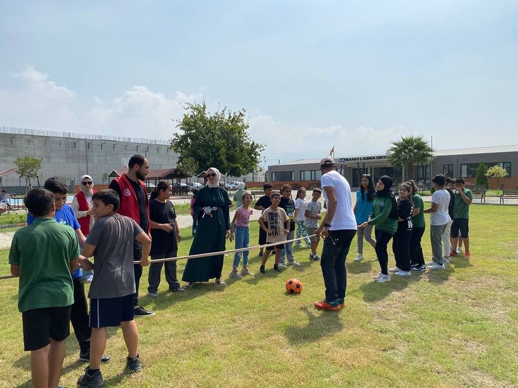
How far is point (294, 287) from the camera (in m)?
5.922
